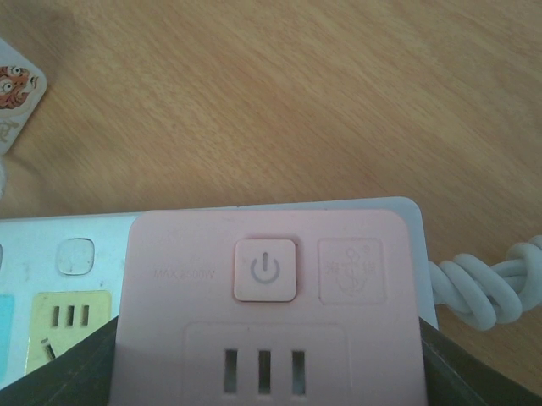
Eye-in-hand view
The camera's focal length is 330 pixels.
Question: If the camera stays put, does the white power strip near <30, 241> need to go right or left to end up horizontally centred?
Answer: Right.

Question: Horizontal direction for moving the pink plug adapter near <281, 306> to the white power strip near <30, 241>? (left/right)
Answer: Left.

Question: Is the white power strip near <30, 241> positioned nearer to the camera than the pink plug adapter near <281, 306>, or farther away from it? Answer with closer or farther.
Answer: Farther.

